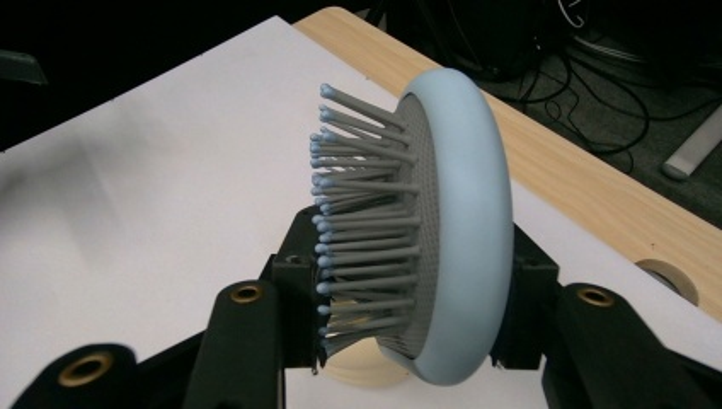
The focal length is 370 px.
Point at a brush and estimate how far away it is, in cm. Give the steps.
Pixel: (412, 191)
Opposite edges: (319, 232), (511, 223)
Size in pixels = sqrt((511 - 319)**2 + (232 - 223)**2) = 192 px
Physical size ~ 3.9 cm
Distance = focal length * physical size / size in pixels = 370 * 3.9 / 192 = 7.5 cm
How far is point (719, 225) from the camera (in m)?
1.03
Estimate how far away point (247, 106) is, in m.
0.43
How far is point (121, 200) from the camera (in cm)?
37.1
